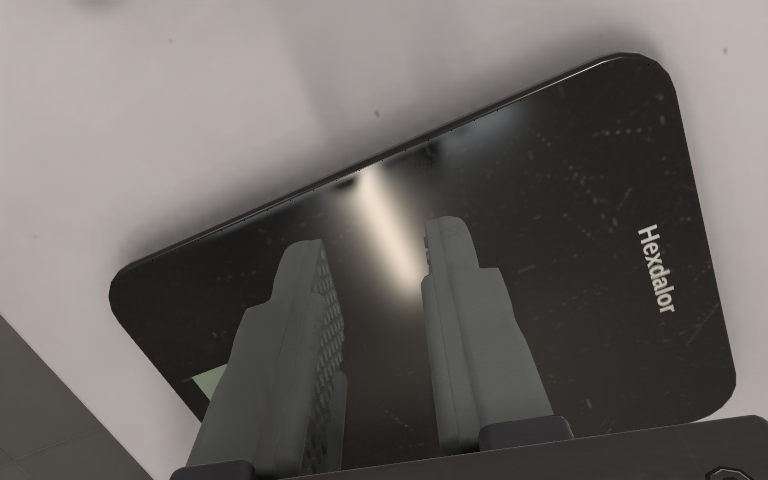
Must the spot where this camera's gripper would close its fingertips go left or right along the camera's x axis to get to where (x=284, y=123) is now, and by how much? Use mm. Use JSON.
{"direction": "left", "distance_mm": 36}

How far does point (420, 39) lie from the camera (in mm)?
191

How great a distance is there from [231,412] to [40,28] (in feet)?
0.541

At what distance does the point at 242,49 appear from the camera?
0.192 m

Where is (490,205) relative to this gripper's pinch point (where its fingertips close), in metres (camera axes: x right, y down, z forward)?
(0.038, -0.021, 0.046)

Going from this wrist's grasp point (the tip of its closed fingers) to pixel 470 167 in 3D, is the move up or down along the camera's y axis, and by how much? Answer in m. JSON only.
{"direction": "up", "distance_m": 0.034}

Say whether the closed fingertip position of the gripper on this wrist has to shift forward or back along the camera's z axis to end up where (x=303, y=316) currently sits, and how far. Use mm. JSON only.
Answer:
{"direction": "back", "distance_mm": 37}

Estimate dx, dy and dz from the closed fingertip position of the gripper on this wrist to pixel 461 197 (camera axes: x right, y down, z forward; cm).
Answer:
(2.8, -2.4, 4.5)

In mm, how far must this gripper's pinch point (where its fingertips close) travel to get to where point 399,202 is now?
51

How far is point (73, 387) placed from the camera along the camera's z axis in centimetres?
26.0

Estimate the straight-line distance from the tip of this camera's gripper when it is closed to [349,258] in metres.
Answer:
0.057

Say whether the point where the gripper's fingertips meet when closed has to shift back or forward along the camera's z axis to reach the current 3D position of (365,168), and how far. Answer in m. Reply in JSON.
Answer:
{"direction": "forward", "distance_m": 0.040}

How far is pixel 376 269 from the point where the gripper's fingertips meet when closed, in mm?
58

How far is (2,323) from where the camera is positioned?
1142mm

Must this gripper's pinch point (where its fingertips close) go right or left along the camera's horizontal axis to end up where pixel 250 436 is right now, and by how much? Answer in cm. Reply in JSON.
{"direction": "left", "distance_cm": 2.0}

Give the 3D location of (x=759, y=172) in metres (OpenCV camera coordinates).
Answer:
(0.142, -0.026, 0.214)

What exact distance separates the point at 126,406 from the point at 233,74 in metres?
0.168

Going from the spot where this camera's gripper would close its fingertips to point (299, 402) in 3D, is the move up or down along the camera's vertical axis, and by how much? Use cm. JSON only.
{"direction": "down", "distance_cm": 1.8}

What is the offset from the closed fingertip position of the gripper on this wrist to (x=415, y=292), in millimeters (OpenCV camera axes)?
(13, 11, 63)

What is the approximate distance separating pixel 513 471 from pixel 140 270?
0.184 meters
